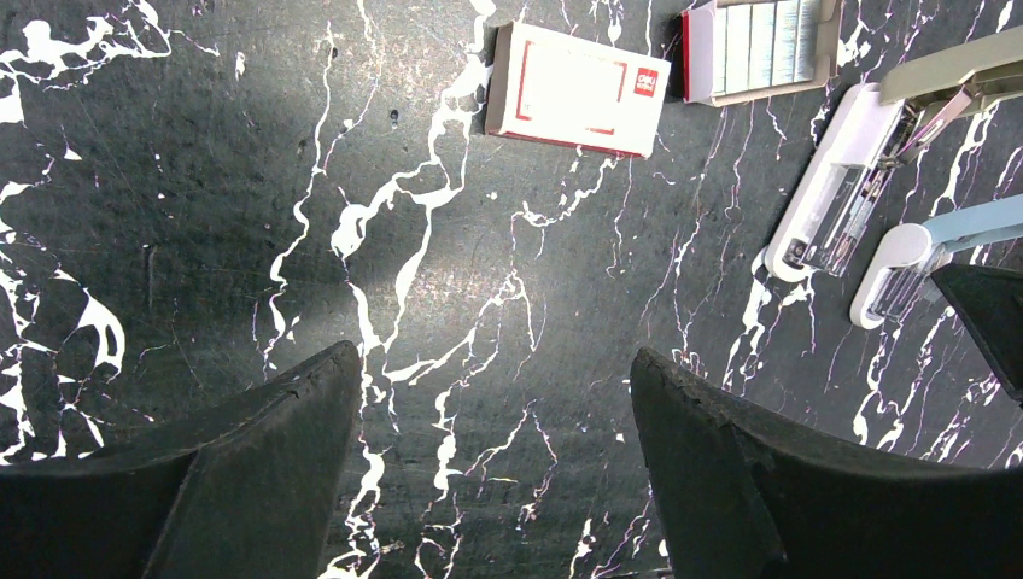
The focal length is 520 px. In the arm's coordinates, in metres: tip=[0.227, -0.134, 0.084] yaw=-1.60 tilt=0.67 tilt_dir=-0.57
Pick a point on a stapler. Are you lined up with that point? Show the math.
Stapler: at (896, 111)
Going straight down, the gripper lands at: (428, 287)
Error right in the image ≈ 0.221 m
Error up in the image ≈ 0.070 m
Image right, in the arm's axes = (cos(yaw), sin(yaw)) = (cos(-1.60), sin(-1.60)) = (-0.029, -1.000)
Image up, in the arm's axes = (-sin(yaw), cos(yaw)) = (1.000, -0.029)
Move = error right × image right + error up × image up = 0.221 × (-0.029, -1.000) + 0.070 × (1.000, -0.029) = (0.064, -0.223) m
Target = tip + move = (0.227, -0.134) + (0.064, -0.223) = (0.291, -0.357) m
Length of the move = √(0.064² + (-0.223)²) = 0.232 m
Lined up (within 0.02 m)? 0.232 ≥ 0.02, so no
